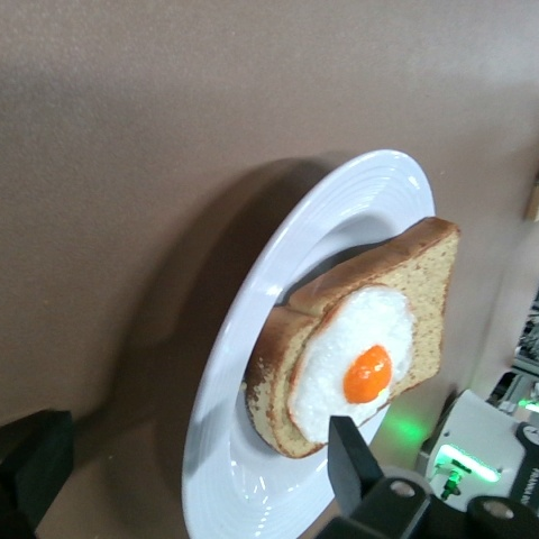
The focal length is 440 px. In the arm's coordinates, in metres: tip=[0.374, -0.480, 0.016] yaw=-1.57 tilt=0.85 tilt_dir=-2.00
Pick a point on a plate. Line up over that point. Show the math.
Plate: pixel (243, 491)
Going straight down, the gripper lands at: (200, 438)
Error right in the image ≈ 0.029 m
Error up in the image ≈ -0.056 m
Image right, in the arm's axes = (cos(yaw), sin(yaw)) = (cos(-1.57), sin(-1.57)) = (0.001, -1.000)
Image up, in the arm's axes = (-sin(yaw), cos(yaw)) = (1.000, 0.001)
Move = error right × image right + error up × image up = 0.029 × (0.001, -1.000) + (-0.056) × (1.000, 0.001) = (-0.056, -0.029) m
Target = tip + move = (0.374, -0.480) + (-0.056, -0.029) = (0.318, -0.509) m
Distance to move = √((-0.056)² + (-0.029)²) = 0.063 m
Already lined up (within 0.02 m)? 0.063 ≥ 0.02, so no
